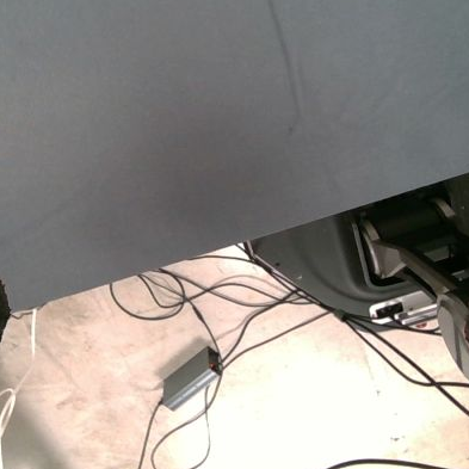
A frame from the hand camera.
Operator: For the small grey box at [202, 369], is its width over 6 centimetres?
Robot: yep
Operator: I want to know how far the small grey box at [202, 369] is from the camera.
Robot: Roughly 1606 millimetres from the viewpoint.
